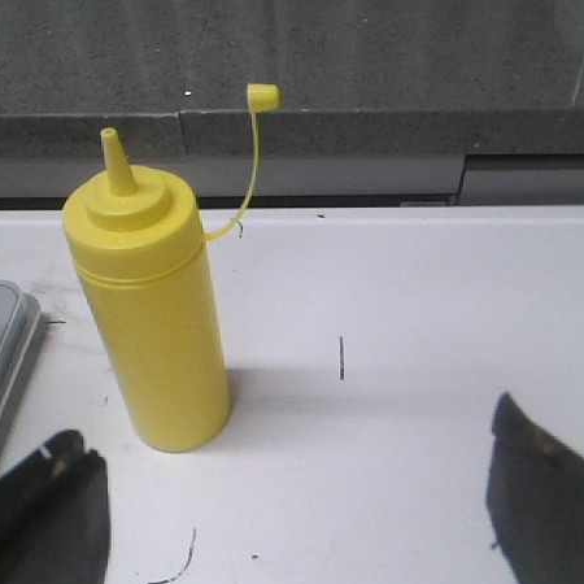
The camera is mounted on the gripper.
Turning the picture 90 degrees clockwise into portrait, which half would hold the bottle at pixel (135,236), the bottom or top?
top

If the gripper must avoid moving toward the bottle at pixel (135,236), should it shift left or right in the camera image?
right

